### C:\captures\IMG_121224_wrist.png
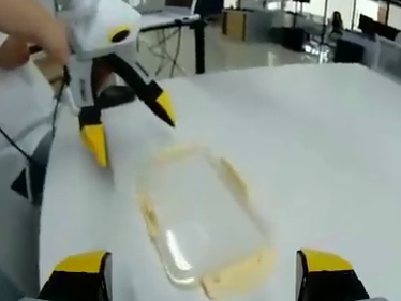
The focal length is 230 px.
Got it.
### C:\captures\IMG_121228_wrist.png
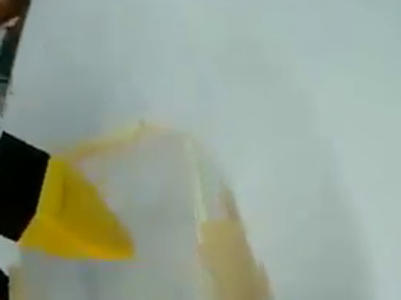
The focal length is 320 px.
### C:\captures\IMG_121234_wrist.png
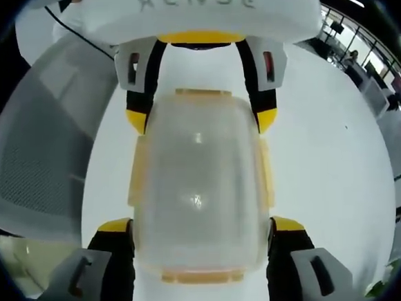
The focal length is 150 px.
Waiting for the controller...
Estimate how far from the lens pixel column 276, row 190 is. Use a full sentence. Pixel column 276, row 190 is at a depth of 7.2 inches.
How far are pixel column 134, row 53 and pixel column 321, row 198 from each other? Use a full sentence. Pixel column 134, row 53 and pixel column 321, row 198 are 12.2 inches apart.
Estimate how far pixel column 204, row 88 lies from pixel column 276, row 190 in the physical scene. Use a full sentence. A straight line from pixel column 276, row 190 to pixel column 204, row 88 would be 8.3 inches long.
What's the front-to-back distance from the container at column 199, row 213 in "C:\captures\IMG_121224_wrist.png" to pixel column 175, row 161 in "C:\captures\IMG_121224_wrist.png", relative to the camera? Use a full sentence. Relative to the camera, pixel column 175, row 161 in "C:\captures\IMG_121224_wrist.png" is deeper than the container at column 199, row 213 in "C:\captures\IMG_121224_wrist.png" by 2.7 inches.
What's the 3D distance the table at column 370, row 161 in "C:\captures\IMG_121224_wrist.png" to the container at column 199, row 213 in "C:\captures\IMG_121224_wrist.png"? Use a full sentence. From the table at column 370, row 161 in "C:\captures\IMG_121224_wrist.png" to the container at column 199, row 213 in "C:\captures\IMG_121224_wrist.png" it is 11.4 inches.
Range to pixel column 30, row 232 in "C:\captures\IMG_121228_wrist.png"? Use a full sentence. Pixel column 30, row 232 in "C:\captures\IMG_121228_wrist.png" is at a depth of 3.4 inches.
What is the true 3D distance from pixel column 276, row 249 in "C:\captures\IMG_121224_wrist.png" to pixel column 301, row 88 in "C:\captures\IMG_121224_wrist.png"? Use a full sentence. The distance of pixel column 276, row 249 in "C:\captures\IMG_121224_wrist.png" from pixel column 301, row 88 in "C:\captures\IMG_121224_wrist.png" is about 17.8 inches.
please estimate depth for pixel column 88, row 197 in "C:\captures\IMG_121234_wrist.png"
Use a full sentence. From the lens, pixel column 88, row 197 in "C:\captures\IMG_121234_wrist.png" is about 6.4 inches away.
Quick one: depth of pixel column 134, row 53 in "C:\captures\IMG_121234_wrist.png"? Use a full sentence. The estimated depth of pixel column 134, row 53 in "C:\captures\IMG_121234_wrist.png" from the camera is 3.0 inches.
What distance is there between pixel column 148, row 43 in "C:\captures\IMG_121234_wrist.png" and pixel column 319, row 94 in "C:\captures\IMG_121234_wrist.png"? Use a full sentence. The actual distance between pixel column 148, row 43 in "C:\captures\IMG_121234_wrist.png" and pixel column 319, row 94 in "C:\captures\IMG_121234_wrist.png" is close to 17.8 inches.
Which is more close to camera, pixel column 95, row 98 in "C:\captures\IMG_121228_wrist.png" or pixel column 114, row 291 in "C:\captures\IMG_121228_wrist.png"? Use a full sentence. Comparing pixel column 95, row 98 in "C:\captures\IMG_121228_wrist.png" and pixel column 114, row 291 in "C:\captures\IMG_121228_wrist.png", the smaller distance from the camera belongs to pixel column 114, row 291 in "C:\captures\IMG_121228_wrist.png".
